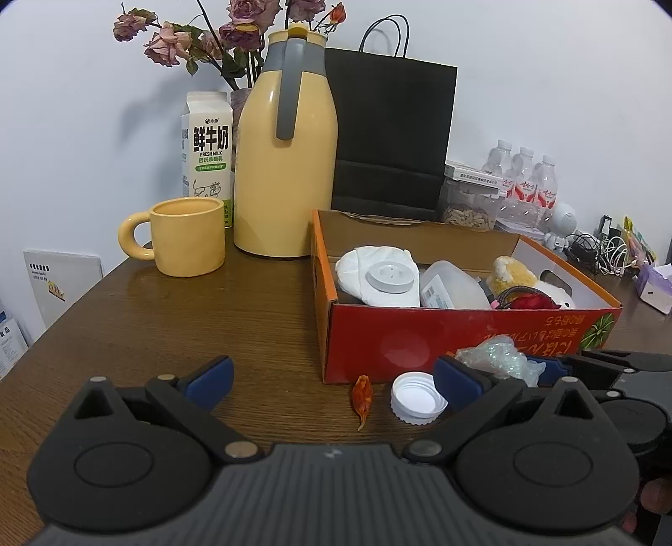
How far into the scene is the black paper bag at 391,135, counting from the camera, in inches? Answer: Somewhere near 18.7 in.
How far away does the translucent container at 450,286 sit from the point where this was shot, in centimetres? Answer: That's 24.8 cm.
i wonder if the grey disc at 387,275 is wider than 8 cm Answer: Nope.
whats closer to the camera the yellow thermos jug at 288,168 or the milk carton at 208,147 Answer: Going with the yellow thermos jug.
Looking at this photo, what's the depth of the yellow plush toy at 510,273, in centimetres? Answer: Depth: 31.5 cm.
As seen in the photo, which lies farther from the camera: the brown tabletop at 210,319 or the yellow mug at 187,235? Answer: The yellow mug is more distant.
